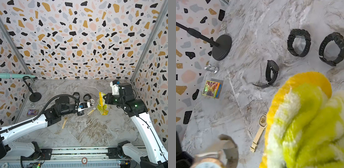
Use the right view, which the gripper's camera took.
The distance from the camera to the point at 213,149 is 15 centimeters.
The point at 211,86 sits 74 centimeters from the camera.
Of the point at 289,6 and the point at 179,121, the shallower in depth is the point at 289,6.
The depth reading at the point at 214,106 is 72 centimeters.
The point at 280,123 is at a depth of 10 centimeters.
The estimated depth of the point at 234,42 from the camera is 75 centimeters.
